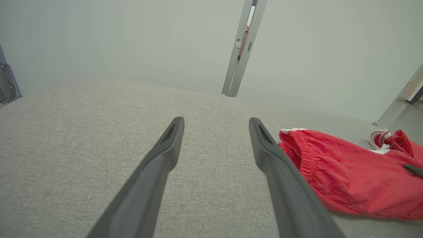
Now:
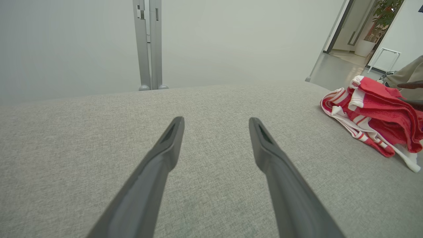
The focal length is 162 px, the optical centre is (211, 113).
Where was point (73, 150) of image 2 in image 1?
[209, 117]
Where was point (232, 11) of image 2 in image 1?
[309, 50]
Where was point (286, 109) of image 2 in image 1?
[339, 135]
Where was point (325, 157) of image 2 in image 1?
hidden
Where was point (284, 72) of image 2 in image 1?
[349, 111]
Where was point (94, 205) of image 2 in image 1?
[224, 141]
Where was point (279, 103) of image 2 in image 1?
[334, 129]
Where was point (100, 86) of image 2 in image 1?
[194, 88]
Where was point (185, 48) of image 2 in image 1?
[262, 73]
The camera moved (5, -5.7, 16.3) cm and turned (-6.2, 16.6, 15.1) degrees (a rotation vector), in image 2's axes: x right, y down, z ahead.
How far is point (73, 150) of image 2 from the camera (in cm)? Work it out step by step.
In image 1: (209, 117)
Lens distortion: too large to triangulate
Depth ≈ 17.7 cm
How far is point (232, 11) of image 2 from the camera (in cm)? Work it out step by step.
In image 1: (309, 50)
Lens distortion: small
Without the rotation = (309, 50) rotated by (6.2, -16.6, -15.1) degrees = (237, 20)
Disparity in y = 20 - 11 = 9 px, too small to triangulate
Depth ≈ 61.0 cm
